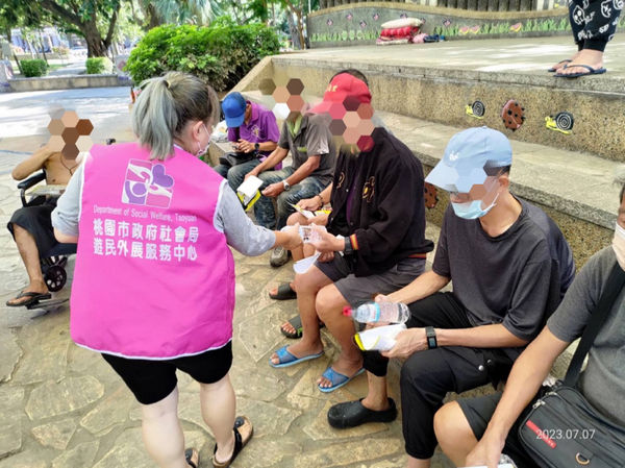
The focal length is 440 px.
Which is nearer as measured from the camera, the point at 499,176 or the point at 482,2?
the point at 499,176

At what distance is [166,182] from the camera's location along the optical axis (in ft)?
5.08

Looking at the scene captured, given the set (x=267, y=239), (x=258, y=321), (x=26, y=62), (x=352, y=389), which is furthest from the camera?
(x=26, y=62)

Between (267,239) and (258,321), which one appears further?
(258,321)

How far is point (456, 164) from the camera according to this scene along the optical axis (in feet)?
5.39

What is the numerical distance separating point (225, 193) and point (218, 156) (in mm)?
4440

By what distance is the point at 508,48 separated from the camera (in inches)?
217

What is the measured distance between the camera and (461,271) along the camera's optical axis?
1.90 m

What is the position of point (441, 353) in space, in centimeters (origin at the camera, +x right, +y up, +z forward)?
(53, -49, 179)

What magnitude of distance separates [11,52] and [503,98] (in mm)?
34355

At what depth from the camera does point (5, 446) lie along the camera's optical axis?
7.65ft

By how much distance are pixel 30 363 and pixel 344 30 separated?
1059 centimetres

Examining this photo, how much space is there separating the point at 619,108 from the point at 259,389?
2.76 m

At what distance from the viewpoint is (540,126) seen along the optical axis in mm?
3174

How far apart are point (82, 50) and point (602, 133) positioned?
72088mm

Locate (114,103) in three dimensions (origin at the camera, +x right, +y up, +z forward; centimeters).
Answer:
(-659, 433, 1448)

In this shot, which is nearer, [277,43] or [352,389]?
[352,389]

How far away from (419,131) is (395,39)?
6199mm

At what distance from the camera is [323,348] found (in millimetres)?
2891

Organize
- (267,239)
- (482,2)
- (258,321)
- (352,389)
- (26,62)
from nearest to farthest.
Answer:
(267,239)
(352,389)
(258,321)
(482,2)
(26,62)

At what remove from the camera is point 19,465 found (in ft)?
7.32

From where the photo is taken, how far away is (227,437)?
2102 mm

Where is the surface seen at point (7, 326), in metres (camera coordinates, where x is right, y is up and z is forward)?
(-2.35, -0.72, 3.37)
